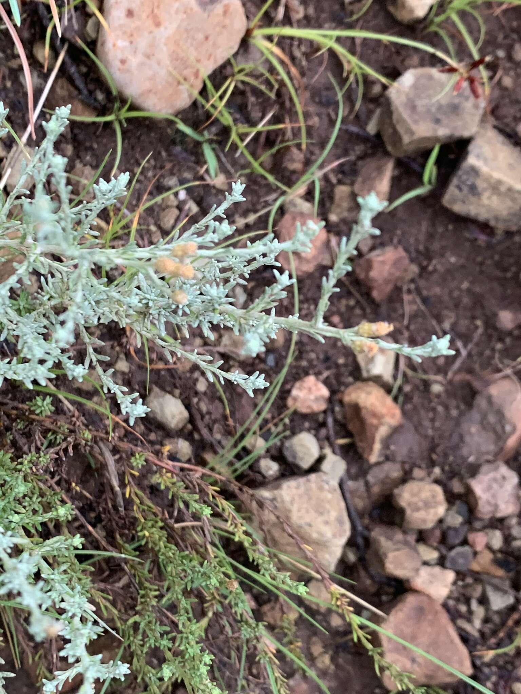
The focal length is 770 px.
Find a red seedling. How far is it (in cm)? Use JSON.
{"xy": [467, 76], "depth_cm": 30.4}
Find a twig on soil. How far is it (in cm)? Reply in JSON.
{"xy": [346, 493], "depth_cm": 30.4}
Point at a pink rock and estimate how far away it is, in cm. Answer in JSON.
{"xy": [426, 637], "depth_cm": 29.1}
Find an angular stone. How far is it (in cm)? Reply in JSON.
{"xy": [426, 111], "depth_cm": 30.8}
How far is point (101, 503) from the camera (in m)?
0.260
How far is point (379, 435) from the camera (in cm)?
30.8
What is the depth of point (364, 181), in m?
0.317
